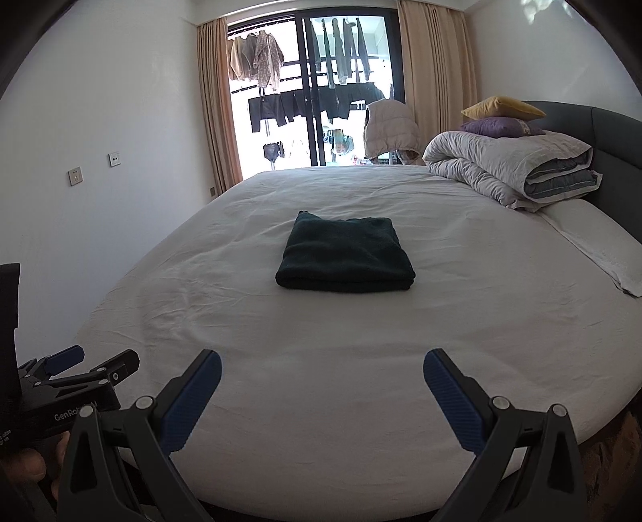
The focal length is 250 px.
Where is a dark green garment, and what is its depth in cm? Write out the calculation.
Position in the image: (344, 253)
Endpoints: (284, 249), (408, 258)
Size in the image = sqrt((408 - 284)^2 + (258 - 249)^2) = 124 px
Real size: about 24.6 cm
Depth = focal length * real size / size in the image = 250 * 24.6 / 124 = 49.6 cm
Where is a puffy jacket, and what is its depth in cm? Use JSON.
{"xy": [391, 132], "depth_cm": 178.9}
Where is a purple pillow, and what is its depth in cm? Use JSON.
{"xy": [501, 127], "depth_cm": 72.4}
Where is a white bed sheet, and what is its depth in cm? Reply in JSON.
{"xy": [321, 341], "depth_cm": 35.1}
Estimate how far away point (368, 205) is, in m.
0.781
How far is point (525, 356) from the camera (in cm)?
25.8
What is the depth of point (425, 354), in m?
0.307
